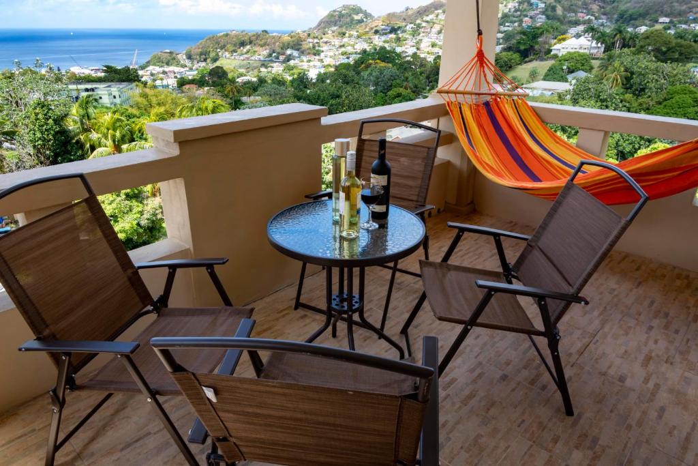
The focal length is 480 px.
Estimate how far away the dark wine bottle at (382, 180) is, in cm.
205.3
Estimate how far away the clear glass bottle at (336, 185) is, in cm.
209.4
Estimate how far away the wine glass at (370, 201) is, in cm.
210.4
